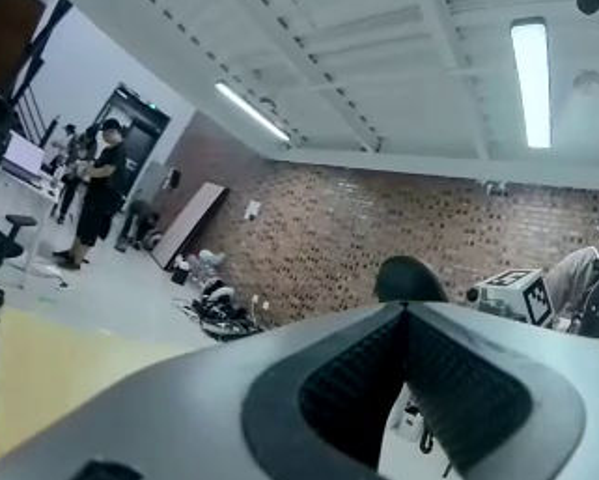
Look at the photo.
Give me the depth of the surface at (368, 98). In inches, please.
It's roughly 104.2 in from the lens.
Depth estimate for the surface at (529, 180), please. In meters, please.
Approximately 2.012 m.
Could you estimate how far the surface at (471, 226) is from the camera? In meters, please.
I'd estimate 2.353 m.
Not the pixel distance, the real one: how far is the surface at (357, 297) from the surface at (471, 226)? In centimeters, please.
Best guess: 139.6 cm.
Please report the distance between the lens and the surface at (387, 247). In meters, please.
Depth: 2.947 m.
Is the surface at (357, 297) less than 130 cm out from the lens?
no
